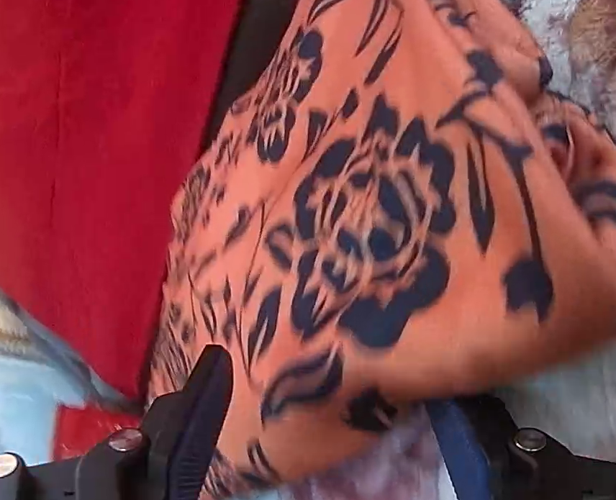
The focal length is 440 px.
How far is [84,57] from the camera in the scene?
0.456m

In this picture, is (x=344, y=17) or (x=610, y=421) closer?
(x=610, y=421)

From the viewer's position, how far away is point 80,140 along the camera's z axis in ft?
1.736

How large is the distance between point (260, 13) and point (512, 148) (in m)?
0.363

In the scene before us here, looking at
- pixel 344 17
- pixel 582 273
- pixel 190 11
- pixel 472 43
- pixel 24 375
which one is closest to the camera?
pixel 582 273

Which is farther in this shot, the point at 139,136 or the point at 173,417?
the point at 139,136

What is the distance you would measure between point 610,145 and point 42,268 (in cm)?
88.6

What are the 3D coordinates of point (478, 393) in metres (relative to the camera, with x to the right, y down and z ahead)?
(0.037, 0.032, 0.088)

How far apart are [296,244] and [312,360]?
0.139ft

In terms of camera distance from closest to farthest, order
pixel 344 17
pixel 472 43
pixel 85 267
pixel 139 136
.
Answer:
1. pixel 472 43
2. pixel 344 17
3. pixel 139 136
4. pixel 85 267

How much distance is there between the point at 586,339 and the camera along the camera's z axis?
0.064 metres

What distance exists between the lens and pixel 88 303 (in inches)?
28.86

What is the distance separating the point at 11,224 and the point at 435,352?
87.6 cm

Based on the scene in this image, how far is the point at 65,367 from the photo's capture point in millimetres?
1175

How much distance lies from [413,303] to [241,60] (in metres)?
0.371

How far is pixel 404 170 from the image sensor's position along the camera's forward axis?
0.328ft

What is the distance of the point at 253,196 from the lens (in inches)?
7.93

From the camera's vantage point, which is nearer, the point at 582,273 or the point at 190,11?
the point at 582,273

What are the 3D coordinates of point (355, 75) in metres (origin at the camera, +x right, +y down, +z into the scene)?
(0.015, -0.056, 0.135)

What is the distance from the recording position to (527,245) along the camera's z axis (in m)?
0.068

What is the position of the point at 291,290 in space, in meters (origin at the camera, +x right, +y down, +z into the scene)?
(-0.005, 0.013, 0.140)

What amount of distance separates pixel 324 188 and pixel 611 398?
0.099 m

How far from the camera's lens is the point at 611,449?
0.223 feet
